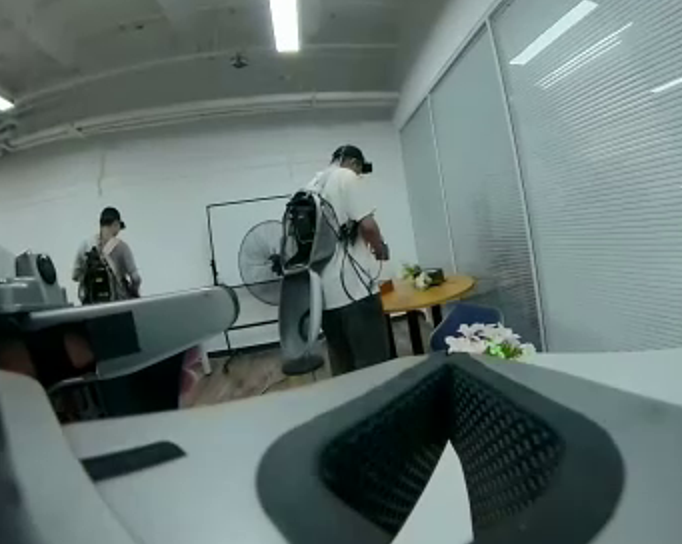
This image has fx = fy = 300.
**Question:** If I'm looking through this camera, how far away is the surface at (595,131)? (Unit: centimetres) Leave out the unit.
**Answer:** 86.9

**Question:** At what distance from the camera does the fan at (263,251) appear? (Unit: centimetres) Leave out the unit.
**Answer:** 357.6

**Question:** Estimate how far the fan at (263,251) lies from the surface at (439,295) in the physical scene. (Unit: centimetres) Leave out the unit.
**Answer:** 213.8

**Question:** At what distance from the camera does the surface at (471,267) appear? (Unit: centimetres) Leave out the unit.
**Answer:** 248.8

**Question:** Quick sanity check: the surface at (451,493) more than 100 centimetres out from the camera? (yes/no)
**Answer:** No.

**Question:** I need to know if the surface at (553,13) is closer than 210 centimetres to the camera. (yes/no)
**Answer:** Yes.

